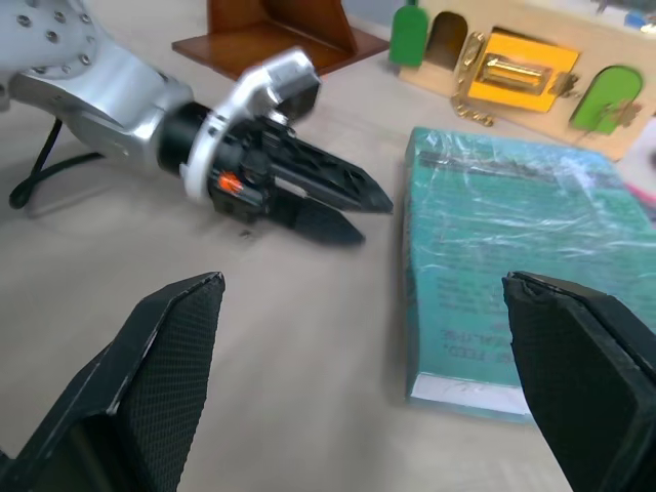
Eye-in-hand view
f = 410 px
the point at column 496, row 104 vs the point at column 182, row 427 nearer: the point at column 182, row 427
range to the point at column 107, row 228: 10.3 inches
the point at column 281, row 114-the point at column 464, row 356 closer to camera: the point at column 464, row 356
camera-to-point at column 422, row 293 distance: 8.5 inches
dist the point at column 182, row 427 to the point at column 464, row 356: 6.0 inches
the point at column 107, row 228–the point at column 281, row 114 distance: 5.3 inches
